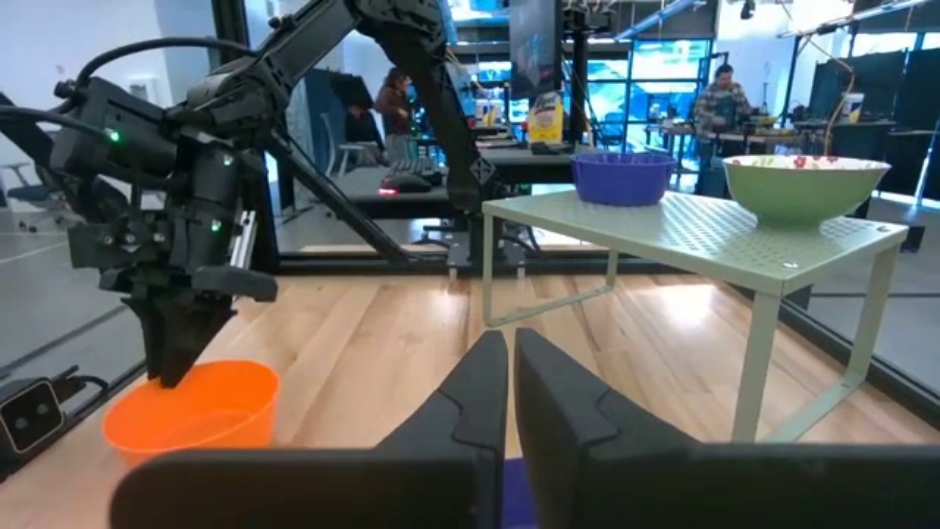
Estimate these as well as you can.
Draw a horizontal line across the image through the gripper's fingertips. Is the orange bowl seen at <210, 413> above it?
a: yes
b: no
b: no
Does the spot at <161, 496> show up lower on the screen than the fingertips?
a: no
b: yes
b: yes
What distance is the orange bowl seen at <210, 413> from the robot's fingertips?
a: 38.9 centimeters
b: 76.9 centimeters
a: 38.9 centimeters
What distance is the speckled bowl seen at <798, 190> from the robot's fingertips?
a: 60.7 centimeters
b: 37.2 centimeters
b: 37.2 centimeters
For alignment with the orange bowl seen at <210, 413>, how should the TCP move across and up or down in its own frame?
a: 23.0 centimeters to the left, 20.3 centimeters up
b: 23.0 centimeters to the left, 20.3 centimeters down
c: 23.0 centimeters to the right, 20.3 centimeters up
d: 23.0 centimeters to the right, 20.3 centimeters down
b: 23.0 centimeters to the left, 20.3 centimeters down
